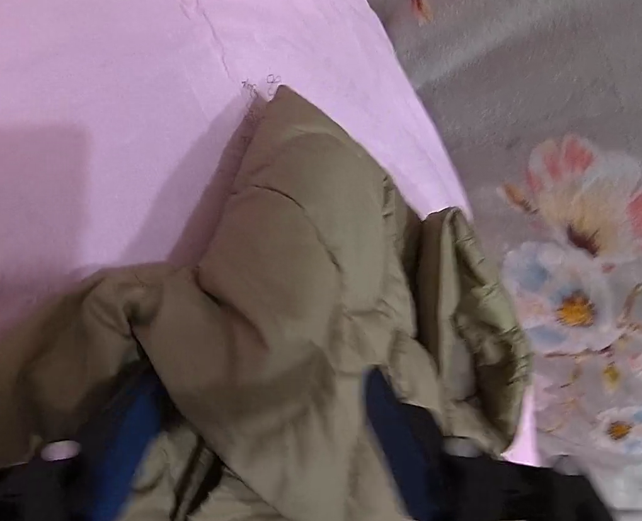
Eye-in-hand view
<question>Ranking the point at (589, 247) and the point at (117, 360) by distance from the camera, which comes out farther?</question>
<answer>The point at (589, 247).</answer>
<question>Please report the distance between the lens and the point at (14, 257). No need to be exact.</question>
<answer>4 inches.</answer>
<question>Please tell me the depth of the point at (98, 169) as seen from the camera. No need to be exact.</question>
<answer>6 inches.</answer>
<question>I'd like the distance from the camera to the point at (561, 438). No need to be exact.</question>
<answer>23 inches.</answer>
<question>Distance of the point at (172, 266) from the lens? No need to be exact.</question>
<answer>7 inches.</answer>
<question>does the camera sit more than 6 inches from the point at (428, 459)
(yes/no)</question>
<answer>No.</answer>
